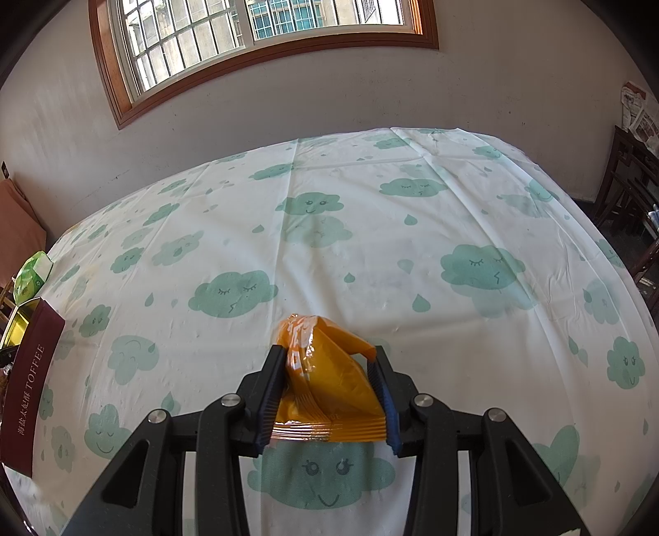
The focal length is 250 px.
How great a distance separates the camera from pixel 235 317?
16.2 cm

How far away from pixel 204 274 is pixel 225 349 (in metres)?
0.08

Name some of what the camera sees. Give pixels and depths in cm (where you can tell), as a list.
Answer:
- tin (29, 371)
- orange snack packet (330, 379): 9.1 cm
- cloud-print tablecloth (371, 247): 18.6 cm

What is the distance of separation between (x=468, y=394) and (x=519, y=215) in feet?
0.63

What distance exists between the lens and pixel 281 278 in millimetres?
179

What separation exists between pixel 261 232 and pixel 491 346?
0.659ft

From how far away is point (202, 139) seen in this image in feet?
3.05

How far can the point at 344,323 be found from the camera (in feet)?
0.48

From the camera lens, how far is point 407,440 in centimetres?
6.1

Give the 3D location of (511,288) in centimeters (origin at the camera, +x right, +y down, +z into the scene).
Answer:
(12.9, 0.2, 14.0)

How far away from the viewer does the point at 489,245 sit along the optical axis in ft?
0.55

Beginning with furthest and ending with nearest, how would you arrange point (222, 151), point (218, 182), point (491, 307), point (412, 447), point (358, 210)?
point (222, 151) → point (218, 182) → point (358, 210) → point (491, 307) → point (412, 447)

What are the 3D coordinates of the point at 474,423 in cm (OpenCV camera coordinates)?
(5.0, 4.6, 6.4)

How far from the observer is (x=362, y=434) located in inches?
3.63

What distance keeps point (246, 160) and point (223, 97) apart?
77.8 centimetres

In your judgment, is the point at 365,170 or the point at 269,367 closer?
the point at 269,367

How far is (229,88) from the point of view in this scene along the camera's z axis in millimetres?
770

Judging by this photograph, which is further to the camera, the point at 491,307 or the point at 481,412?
the point at 491,307
